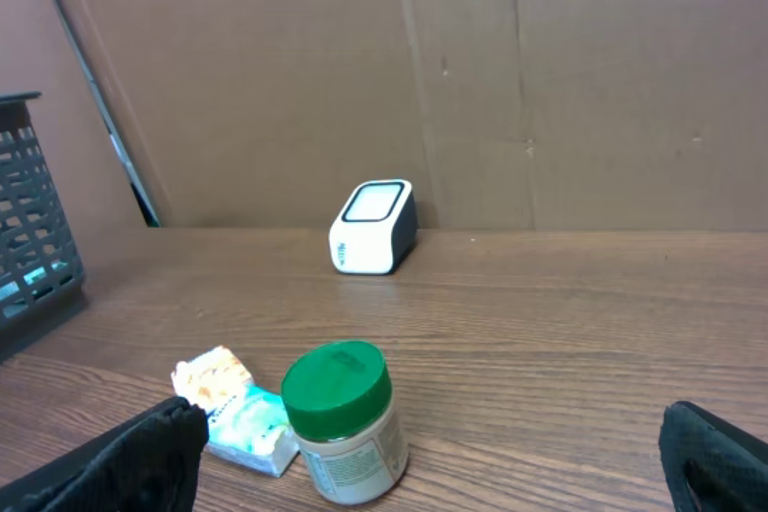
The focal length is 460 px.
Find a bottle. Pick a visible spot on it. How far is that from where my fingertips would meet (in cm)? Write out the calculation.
Where the fingertips would meet: pixel (440, 423), depth ≈ 9.5 cm
Bottle: pixel (336, 386), depth ≈ 27.3 cm
Forward = object depth - fingertip depth = 27.3 - 9.5 = 17.8 cm
Right of the fingertips ≈ -6.2 cm
Down from the fingertips ≈ 4.4 cm
Distance = √(forward² + right² + down²) = √(17.8² + (-6.2)² + 4.4²) = 19.4 cm
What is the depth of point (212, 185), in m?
0.874
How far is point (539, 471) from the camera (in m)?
0.295
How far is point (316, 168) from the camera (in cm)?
75.4
